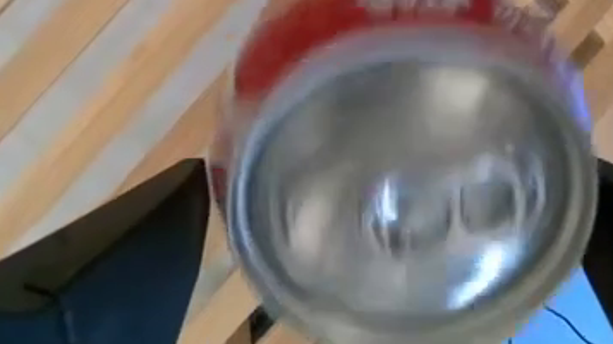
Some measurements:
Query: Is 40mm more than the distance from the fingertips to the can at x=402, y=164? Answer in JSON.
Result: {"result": true}
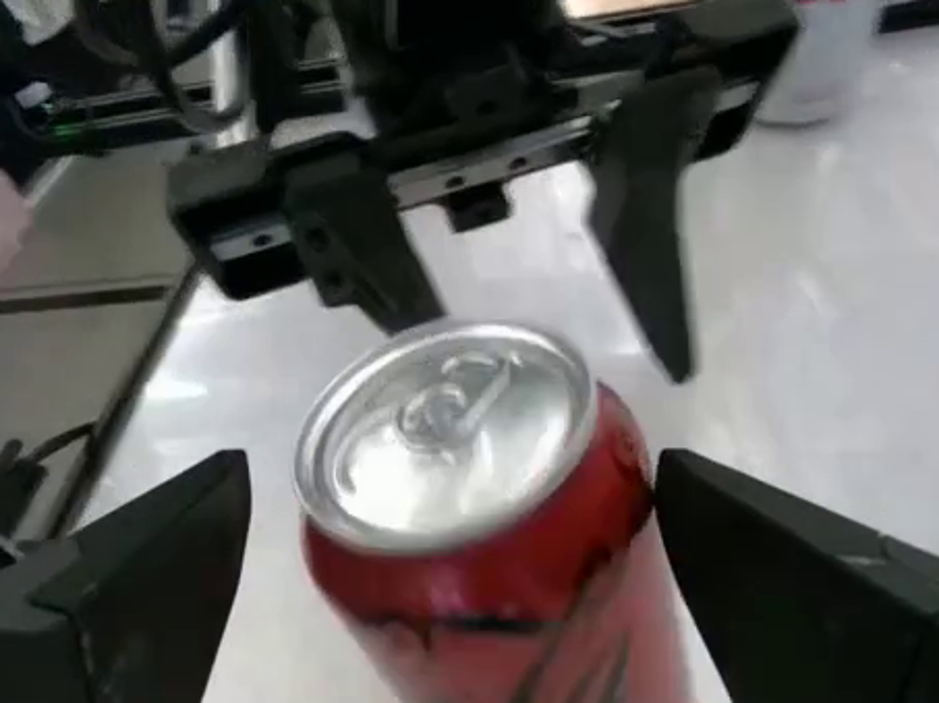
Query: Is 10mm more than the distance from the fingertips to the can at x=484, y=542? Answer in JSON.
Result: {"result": false}
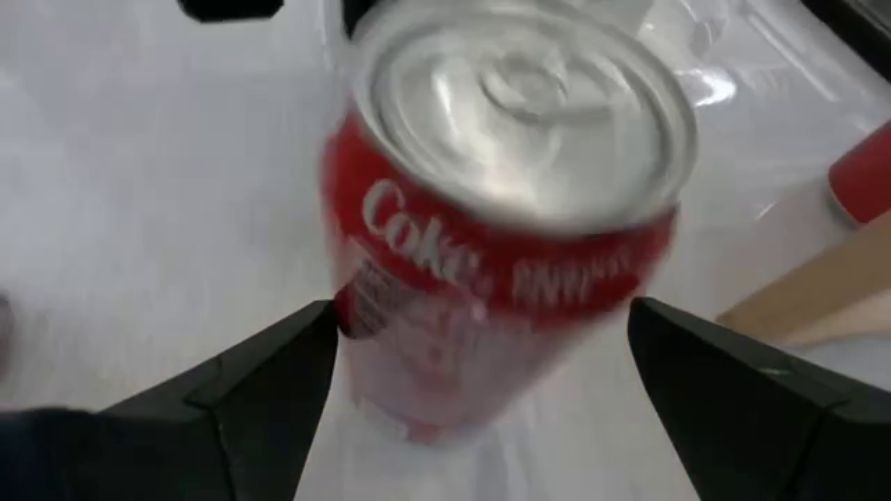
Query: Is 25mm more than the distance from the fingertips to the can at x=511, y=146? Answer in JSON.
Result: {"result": false}
